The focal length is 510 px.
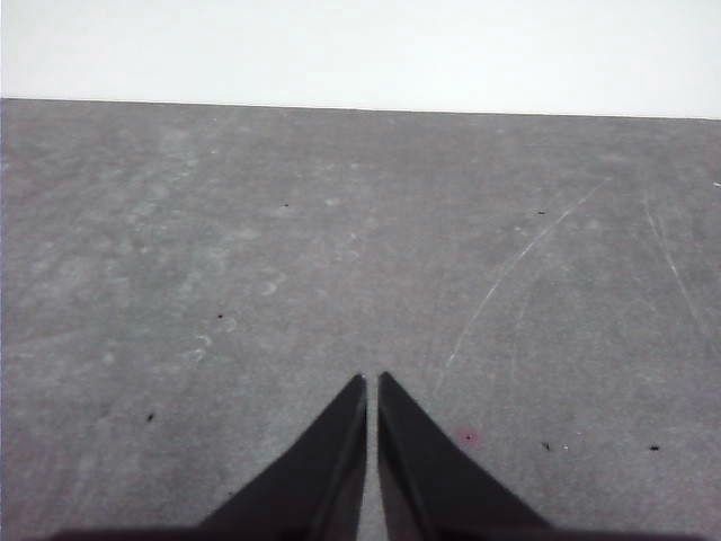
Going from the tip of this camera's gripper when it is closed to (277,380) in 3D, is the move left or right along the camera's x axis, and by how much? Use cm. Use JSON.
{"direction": "left", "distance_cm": 5.1}

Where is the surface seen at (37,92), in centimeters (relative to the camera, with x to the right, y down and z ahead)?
(-44.6, -23.7, 68.4)

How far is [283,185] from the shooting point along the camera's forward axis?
0.486m

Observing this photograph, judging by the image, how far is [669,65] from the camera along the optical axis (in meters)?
0.636

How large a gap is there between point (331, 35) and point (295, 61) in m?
0.057

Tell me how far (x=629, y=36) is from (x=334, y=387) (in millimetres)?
591

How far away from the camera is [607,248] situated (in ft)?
1.328

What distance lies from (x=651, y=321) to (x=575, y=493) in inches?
5.98

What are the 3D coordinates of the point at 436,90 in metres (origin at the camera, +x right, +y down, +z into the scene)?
(0.087, -0.233, 0.664)

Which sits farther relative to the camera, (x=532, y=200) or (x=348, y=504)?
(x=532, y=200)

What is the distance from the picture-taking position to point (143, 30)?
0.636 m

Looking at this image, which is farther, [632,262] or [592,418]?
[632,262]

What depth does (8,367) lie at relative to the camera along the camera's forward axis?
279 millimetres

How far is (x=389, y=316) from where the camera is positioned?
0.327 metres

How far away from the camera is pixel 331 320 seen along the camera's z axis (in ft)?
1.055

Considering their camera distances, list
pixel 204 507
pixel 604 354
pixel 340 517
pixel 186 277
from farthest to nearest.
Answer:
pixel 186 277 → pixel 604 354 → pixel 204 507 → pixel 340 517

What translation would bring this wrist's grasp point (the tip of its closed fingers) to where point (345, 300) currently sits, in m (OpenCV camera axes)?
(-0.017, -0.009, 0.217)

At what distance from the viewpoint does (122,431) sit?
0.248 metres

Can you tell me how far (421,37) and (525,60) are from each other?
133 millimetres

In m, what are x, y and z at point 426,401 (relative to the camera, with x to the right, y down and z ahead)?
(0.030, 0.070, 0.269)

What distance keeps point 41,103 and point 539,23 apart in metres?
0.650

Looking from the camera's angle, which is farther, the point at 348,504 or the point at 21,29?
the point at 21,29

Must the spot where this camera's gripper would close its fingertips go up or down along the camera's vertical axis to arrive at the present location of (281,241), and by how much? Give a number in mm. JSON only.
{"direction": "up", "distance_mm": 51}

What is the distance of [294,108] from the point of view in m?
0.685

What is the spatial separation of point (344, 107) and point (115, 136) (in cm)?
28.2

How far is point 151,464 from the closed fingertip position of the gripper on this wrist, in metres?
0.160

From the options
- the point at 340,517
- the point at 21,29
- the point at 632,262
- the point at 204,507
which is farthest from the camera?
the point at 21,29
